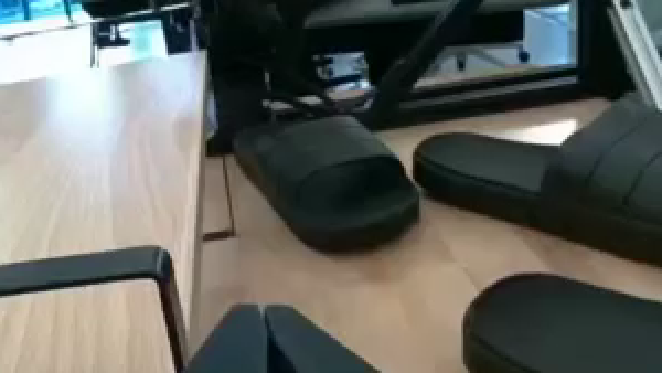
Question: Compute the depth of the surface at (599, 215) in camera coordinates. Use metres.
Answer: 0.481 metres

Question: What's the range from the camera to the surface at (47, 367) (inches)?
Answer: 6.1 inches

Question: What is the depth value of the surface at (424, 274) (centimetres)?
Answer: 47.8 centimetres

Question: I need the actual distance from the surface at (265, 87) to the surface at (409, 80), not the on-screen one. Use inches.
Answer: 5.8 inches

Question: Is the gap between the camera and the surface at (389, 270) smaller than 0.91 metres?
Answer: Yes

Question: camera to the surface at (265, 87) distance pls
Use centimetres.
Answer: 75.4 centimetres

